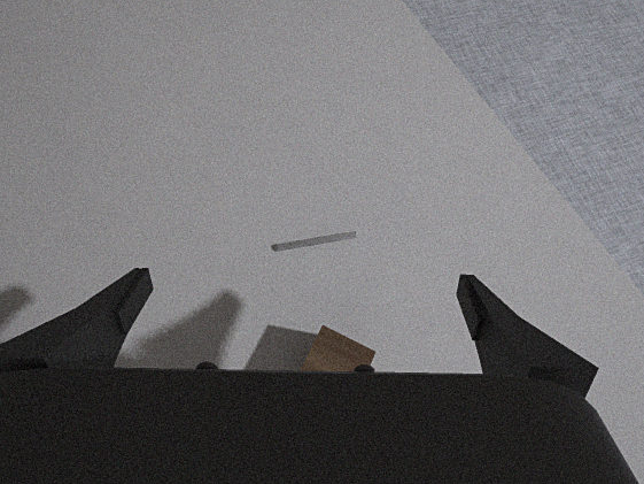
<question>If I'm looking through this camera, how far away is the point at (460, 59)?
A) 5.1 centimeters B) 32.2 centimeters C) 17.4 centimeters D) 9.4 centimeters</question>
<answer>B)</answer>
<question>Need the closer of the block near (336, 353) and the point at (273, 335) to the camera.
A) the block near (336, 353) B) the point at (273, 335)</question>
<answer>A)</answer>
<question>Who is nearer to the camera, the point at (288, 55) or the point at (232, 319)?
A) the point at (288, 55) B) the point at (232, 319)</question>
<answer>B)</answer>
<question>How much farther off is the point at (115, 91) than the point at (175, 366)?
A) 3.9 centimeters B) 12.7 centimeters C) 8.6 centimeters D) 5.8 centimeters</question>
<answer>D)</answer>
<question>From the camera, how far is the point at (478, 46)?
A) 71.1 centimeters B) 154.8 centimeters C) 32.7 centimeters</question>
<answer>C)</answer>
